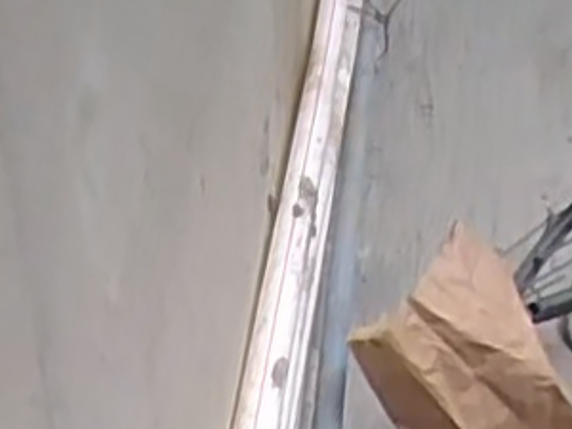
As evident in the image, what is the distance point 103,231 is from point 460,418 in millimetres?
487

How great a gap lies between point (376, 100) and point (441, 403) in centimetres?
44.1

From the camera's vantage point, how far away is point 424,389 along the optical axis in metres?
0.766

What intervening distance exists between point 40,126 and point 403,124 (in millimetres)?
945

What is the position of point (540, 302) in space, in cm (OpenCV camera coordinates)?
(20.3, 7.0, 97.8)

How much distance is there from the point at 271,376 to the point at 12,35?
18.47 inches

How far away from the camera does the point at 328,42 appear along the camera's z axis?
94.5 centimetres

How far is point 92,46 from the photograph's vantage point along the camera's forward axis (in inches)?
11.70

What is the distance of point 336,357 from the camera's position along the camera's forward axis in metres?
0.796

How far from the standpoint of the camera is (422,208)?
1.186m

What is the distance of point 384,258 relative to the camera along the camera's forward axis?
1117 millimetres

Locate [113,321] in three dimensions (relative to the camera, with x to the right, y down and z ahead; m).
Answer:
(-0.051, 0.032, 0.356)

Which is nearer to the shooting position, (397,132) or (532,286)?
(532,286)

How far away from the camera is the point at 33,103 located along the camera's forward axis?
0.819ft

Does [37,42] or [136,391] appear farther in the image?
[136,391]

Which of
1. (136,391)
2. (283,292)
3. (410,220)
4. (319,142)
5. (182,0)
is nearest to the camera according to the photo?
(136,391)

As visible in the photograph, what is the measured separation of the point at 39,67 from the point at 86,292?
86mm

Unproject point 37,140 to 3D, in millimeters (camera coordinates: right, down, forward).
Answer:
(-53, -16, 258)

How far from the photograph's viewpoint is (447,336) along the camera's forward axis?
77.3cm

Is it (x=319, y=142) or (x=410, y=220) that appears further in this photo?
(x=410, y=220)

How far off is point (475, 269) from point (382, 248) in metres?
0.314

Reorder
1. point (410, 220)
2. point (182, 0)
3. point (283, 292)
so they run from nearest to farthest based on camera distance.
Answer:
1. point (182, 0)
2. point (283, 292)
3. point (410, 220)

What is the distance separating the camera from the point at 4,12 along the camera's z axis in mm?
224
